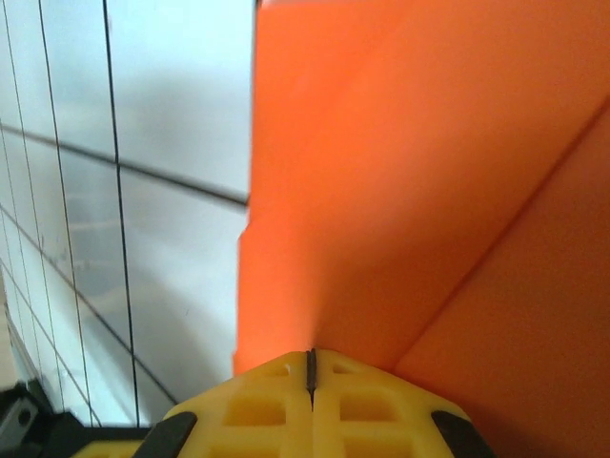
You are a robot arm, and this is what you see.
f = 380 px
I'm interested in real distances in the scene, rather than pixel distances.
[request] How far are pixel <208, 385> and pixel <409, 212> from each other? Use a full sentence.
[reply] Pixel <208, 385> and pixel <409, 212> are 0.110 metres apart.
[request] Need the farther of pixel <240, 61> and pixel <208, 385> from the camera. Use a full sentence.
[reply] Checking pixel <240, 61> against pixel <208, 385>, the farther from the camera turns out to be pixel <208, 385>.
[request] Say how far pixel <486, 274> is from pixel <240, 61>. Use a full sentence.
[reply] The Euclidean distance from pixel <486, 274> to pixel <240, 61> measures 0.078 metres.
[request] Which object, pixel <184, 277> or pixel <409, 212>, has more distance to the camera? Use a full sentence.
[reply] Out of pixel <184, 277> and pixel <409, 212>, the one further from the camera is pixel <184, 277>.
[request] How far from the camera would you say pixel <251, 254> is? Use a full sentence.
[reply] From the lens, pixel <251, 254> is about 0.107 metres away.
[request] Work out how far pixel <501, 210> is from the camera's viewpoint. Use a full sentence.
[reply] Relative to the camera, pixel <501, 210> sits at a depth of 0.059 metres.
